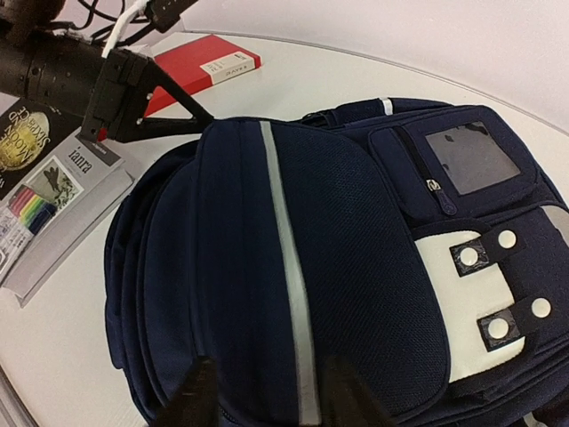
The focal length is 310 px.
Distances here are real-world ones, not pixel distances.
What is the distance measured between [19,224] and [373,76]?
55.1 centimetres

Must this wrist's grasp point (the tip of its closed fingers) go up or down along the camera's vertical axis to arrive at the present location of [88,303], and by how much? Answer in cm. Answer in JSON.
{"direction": "down", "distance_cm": 4.2}

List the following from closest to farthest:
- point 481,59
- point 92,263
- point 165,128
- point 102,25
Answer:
point 165,128, point 92,263, point 481,59, point 102,25

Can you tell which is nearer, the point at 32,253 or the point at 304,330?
the point at 304,330

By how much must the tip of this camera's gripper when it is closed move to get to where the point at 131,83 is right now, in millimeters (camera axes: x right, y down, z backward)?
(-102, -140, -85)

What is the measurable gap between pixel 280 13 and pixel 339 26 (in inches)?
5.26

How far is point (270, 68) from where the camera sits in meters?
0.491

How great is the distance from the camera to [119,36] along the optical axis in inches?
6.94

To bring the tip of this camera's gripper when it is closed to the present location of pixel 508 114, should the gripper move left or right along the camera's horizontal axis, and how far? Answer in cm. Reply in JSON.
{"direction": "right", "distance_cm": 37.9}

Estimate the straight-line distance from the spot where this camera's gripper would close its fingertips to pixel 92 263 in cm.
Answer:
28.8

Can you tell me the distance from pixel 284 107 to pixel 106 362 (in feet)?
1.256

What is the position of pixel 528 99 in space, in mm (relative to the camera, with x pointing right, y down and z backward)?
(453, -208, -398)

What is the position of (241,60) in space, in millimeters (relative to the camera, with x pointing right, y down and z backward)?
(-63, -264, -479)

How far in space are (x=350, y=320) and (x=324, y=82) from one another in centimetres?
39.7

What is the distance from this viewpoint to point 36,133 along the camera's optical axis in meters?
0.363

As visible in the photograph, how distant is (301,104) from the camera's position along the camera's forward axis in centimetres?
41.7

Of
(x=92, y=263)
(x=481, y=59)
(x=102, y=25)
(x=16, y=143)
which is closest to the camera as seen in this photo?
(x=92, y=263)

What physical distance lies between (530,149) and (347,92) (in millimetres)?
297

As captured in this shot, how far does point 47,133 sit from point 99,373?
0.361 meters

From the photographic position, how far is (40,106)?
375 mm

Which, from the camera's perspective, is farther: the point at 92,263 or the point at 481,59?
the point at 481,59

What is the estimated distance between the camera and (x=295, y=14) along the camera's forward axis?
541 millimetres

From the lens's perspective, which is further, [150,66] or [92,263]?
[92,263]

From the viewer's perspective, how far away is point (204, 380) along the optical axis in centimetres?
7.4

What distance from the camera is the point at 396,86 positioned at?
0.434 meters

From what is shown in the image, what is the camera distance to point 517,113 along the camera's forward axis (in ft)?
1.283

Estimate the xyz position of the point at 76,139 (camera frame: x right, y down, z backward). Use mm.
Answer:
(-294, -109, -370)
